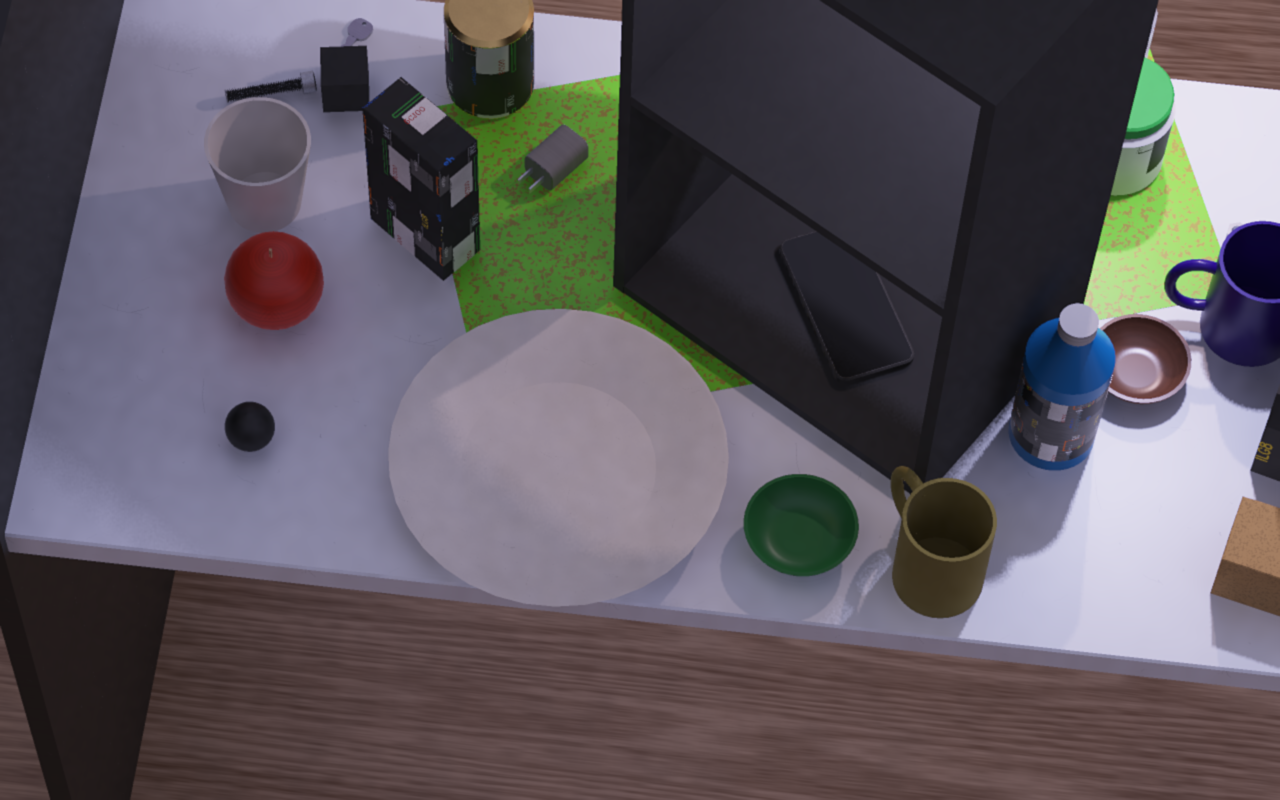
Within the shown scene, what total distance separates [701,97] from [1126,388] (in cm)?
45.6

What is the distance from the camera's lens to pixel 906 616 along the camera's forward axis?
2841mm

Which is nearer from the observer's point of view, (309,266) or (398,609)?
(309,266)

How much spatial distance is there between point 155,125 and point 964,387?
736 mm

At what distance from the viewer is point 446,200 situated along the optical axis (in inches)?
113.65

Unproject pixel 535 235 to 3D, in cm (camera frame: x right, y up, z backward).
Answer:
(-8.6, 13.5, -300.7)

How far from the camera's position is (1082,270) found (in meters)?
2.881

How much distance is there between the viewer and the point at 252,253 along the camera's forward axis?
9.542 ft

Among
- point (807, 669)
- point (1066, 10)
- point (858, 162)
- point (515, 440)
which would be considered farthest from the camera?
point (807, 669)

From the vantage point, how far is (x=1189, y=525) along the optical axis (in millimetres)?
2886

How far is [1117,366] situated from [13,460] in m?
0.882

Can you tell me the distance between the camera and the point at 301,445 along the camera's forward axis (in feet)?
9.527

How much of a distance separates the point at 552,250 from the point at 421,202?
0.142 metres

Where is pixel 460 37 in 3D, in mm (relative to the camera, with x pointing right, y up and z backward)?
(-146, 294, -2973)

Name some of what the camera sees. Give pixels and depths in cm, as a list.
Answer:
- box [422,178]: 287.4 cm
- plug [555,158]: 301.1 cm

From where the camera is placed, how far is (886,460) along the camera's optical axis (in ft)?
9.502

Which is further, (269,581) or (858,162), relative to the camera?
(269,581)

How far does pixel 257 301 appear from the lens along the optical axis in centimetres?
290.3
